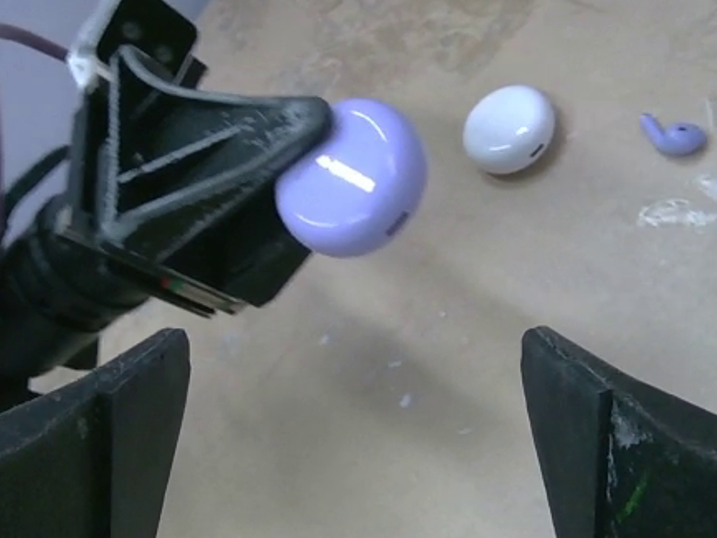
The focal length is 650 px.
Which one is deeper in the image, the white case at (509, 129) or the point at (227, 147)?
the white case at (509, 129)
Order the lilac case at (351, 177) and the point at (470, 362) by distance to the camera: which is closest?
the lilac case at (351, 177)
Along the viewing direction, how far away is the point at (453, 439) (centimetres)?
roughly 31 centimetres
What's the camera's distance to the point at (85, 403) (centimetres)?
roughly 10 centimetres
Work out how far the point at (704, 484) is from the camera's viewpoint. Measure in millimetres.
roughly 71 millimetres
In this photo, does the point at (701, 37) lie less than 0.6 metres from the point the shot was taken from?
yes
